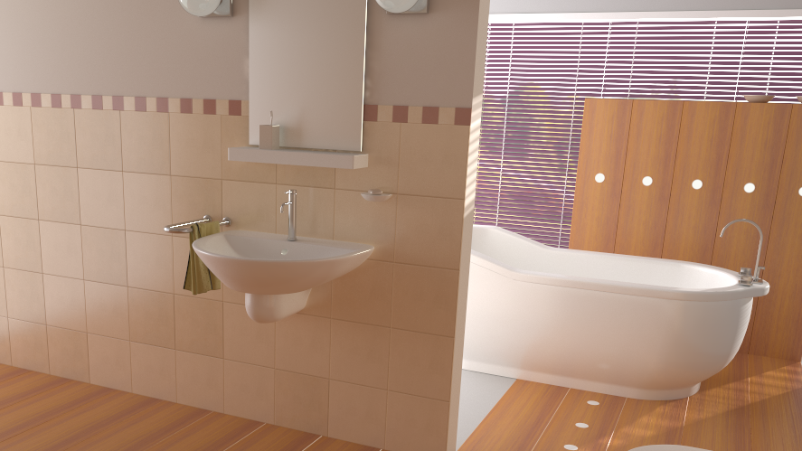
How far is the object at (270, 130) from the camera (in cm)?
317.0
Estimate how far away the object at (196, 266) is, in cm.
332.9
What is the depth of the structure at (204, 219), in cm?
332.1
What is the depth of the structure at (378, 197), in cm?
307.5
